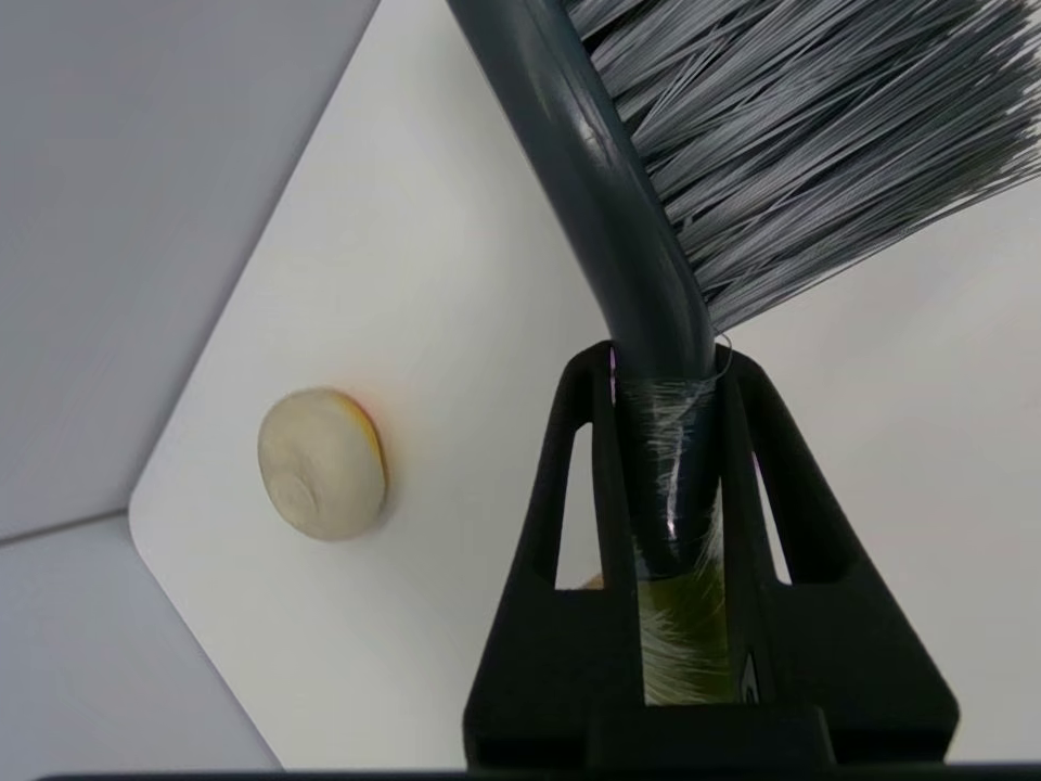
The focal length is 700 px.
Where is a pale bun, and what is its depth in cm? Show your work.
Position in the image: (322, 464)
Endpoints: (305, 390), (341, 541)
Span in pixels = sqrt((341 - 305)^2 + (541 - 390)^2) = 155 px
Real span ≈ 6.9 cm
Depth = focal length * real span / span in pixels = 700 * 6.9 / 155 = 31.2 cm
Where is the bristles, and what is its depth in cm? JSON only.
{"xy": [809, 140], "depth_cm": 10.6}
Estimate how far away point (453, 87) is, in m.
0.28
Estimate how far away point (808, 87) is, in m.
0.10
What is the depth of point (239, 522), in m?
0.38
